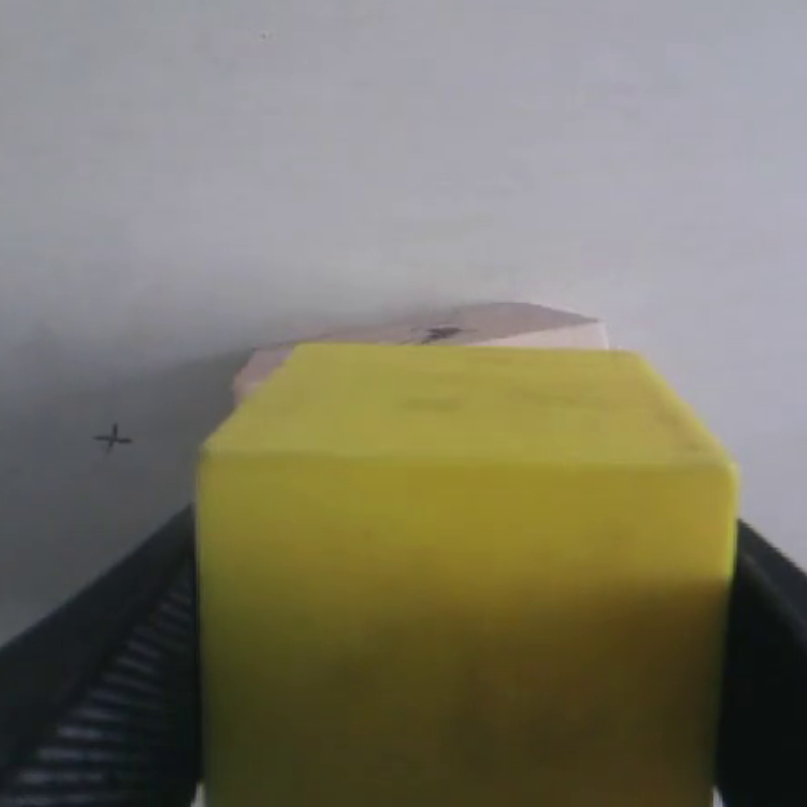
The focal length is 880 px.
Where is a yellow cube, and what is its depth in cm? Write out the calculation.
Pixel: (467, 546)
Opposite edges: (200, 575), (730, 575)
Size in the image = 730 - 200 = 530 px
Physical size ~ 5.7 cm
Depth = focal length * physical size / size in the image = 880 * 5.7 / 530 = 9.5 cm
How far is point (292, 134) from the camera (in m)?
0.249
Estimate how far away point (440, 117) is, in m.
0.255
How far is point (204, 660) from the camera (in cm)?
9.9
